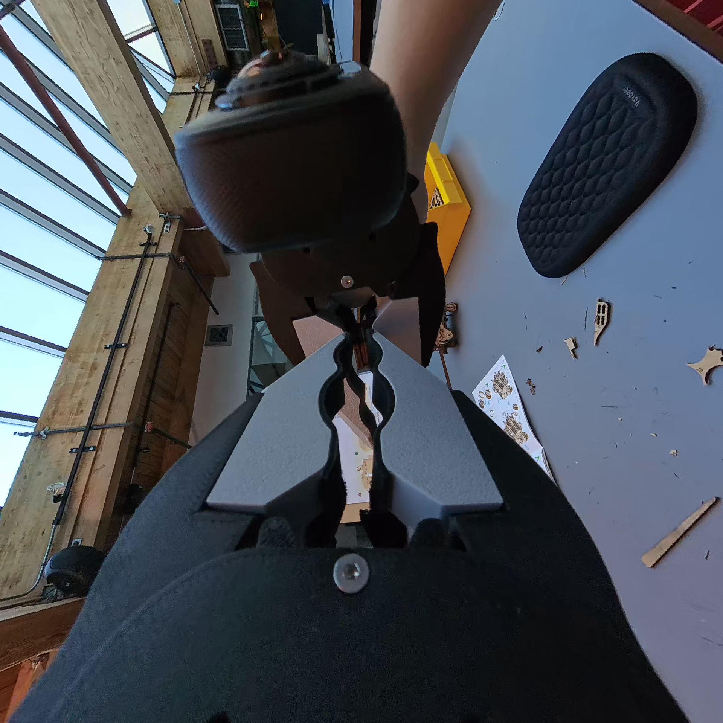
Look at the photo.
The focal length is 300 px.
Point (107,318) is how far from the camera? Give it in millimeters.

3656

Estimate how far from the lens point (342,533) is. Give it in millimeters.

3688

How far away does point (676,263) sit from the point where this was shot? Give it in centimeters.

23.9

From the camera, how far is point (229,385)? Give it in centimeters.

469.5

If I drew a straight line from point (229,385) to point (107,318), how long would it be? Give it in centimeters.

170.8

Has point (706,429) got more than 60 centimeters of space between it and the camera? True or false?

false

